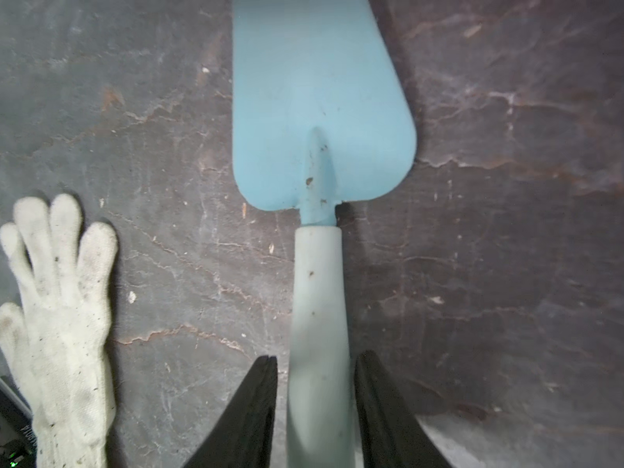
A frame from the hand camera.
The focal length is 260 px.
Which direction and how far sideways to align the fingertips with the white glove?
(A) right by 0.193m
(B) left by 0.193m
B
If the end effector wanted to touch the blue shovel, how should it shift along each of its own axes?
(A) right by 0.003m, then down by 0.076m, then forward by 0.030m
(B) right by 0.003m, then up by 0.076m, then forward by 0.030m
B
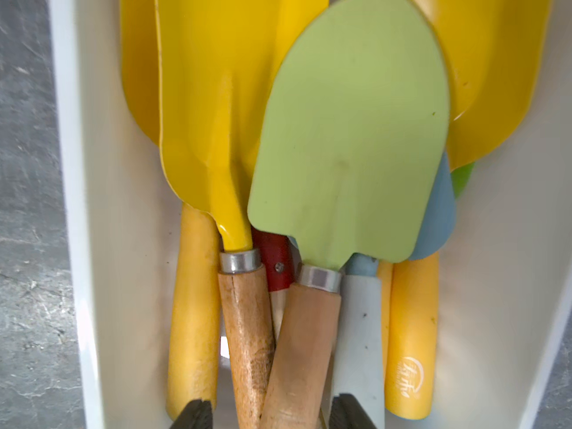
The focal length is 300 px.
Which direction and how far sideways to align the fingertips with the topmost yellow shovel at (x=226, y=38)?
left by 0.017m
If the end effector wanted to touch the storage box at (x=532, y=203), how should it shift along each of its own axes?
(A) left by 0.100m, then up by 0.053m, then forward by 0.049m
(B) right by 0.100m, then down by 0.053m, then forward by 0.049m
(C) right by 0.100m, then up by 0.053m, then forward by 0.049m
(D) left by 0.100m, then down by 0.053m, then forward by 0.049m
C
